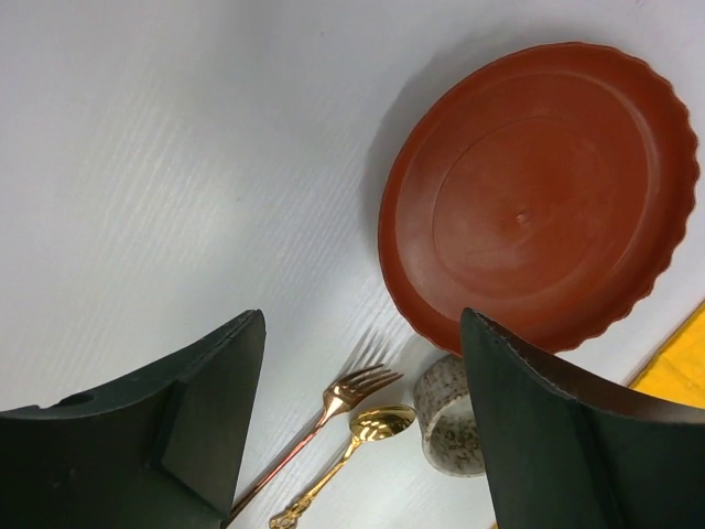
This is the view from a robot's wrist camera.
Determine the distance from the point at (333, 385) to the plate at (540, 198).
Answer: 163 mm.
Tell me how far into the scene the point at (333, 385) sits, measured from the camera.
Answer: 268 mm.
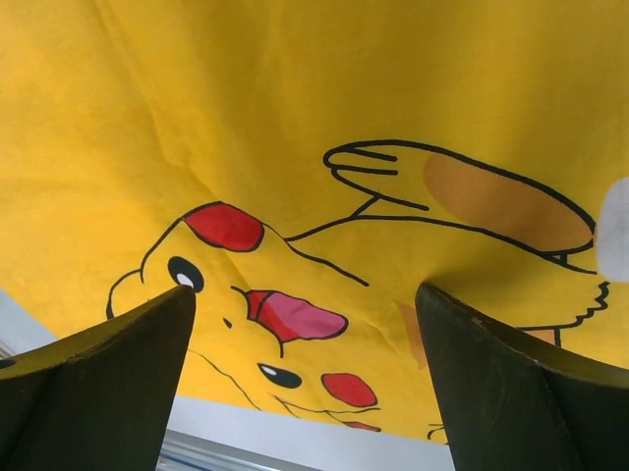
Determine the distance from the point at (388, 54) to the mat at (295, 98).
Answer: 29 mm.
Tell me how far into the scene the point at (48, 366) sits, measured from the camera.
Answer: 72 mm.
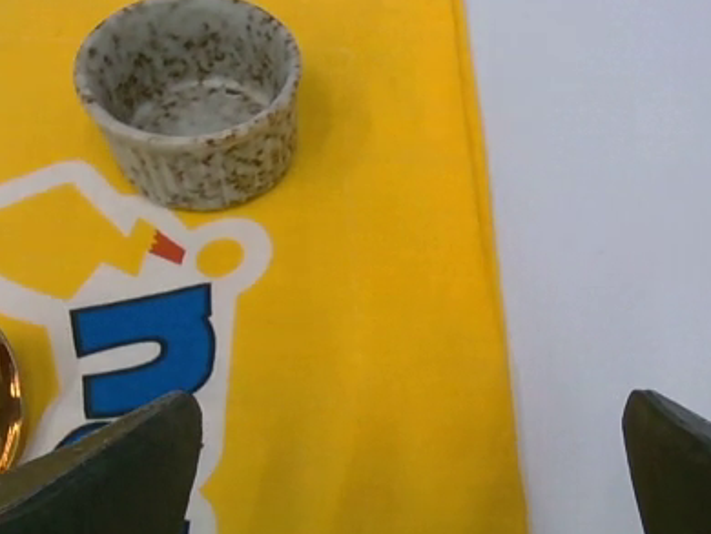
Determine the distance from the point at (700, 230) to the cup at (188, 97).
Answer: 201 mm.
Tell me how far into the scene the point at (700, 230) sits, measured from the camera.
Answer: 260 mm.
